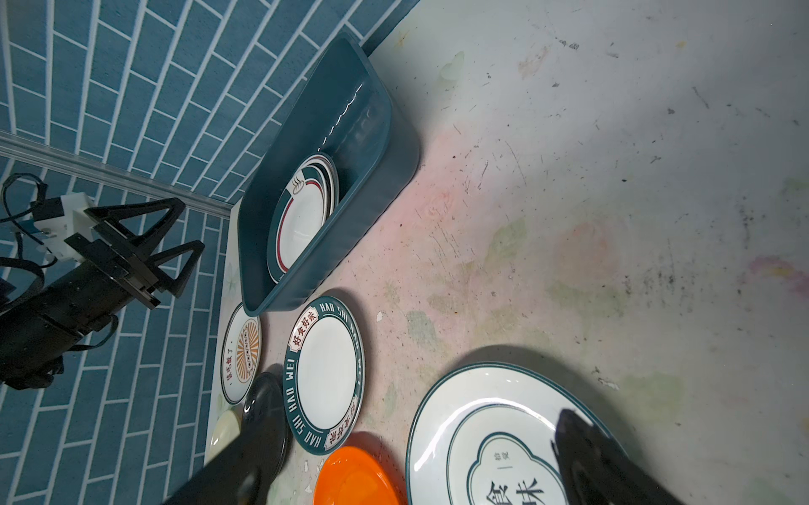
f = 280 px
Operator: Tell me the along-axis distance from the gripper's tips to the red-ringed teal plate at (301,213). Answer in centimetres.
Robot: 40.0 cm
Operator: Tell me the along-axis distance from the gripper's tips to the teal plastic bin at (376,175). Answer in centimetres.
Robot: 24.4 cm
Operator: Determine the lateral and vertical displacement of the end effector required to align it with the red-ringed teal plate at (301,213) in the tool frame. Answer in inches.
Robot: left 7.0 in, down 2.2 in
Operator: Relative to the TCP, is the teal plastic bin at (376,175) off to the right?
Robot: no
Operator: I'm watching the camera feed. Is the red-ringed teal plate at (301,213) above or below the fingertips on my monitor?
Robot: above
